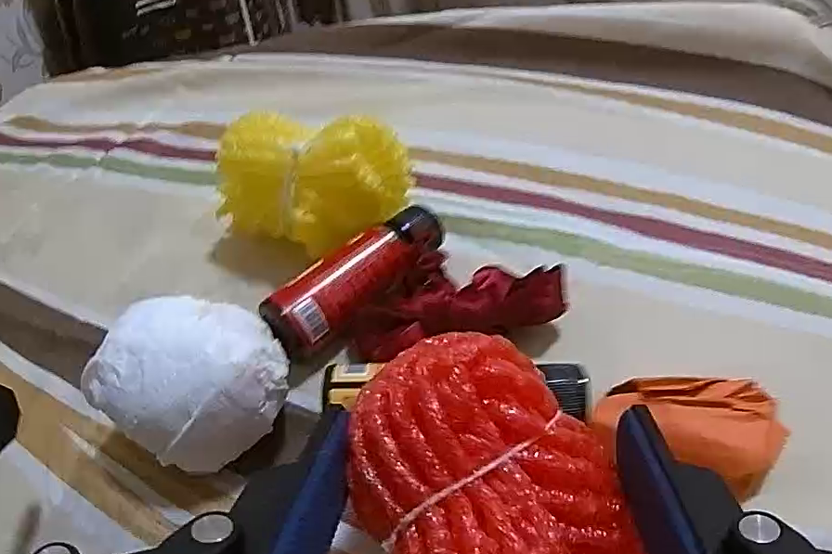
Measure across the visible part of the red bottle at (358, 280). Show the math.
Real size ≈ 2.1 cm
Edge pixels: (336, 250), (372, 299)
Size in pixels = √((372 − 336)² + (299 − 250)²) = 61 px
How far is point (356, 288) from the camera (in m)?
0.182
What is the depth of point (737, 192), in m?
0.238
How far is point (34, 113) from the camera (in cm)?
36.0
